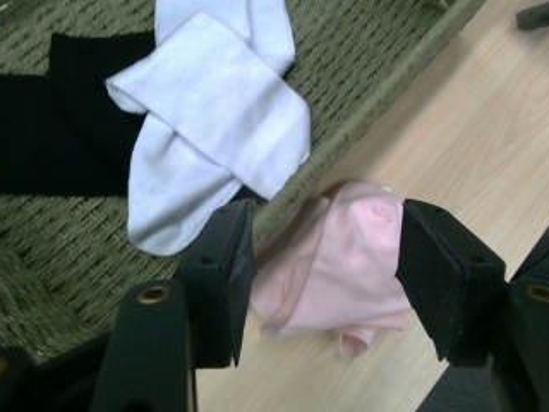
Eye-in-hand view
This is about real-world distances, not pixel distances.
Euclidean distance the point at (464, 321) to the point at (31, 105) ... 291 millimeters
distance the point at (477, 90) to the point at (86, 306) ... 349 millimeters
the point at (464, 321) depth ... 71 millimeters
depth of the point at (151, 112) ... 252 millimeters
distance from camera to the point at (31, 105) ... 259 millimeters
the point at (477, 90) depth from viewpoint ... 311 millimeters
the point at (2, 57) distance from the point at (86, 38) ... 61 millimeters
